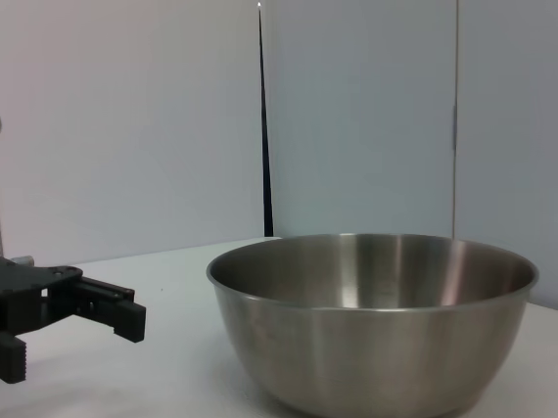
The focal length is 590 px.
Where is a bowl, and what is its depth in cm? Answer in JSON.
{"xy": [371, 322], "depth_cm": 31.5}
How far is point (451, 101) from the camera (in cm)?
65.0
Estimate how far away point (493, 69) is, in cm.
59.8
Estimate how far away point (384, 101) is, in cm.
74.3
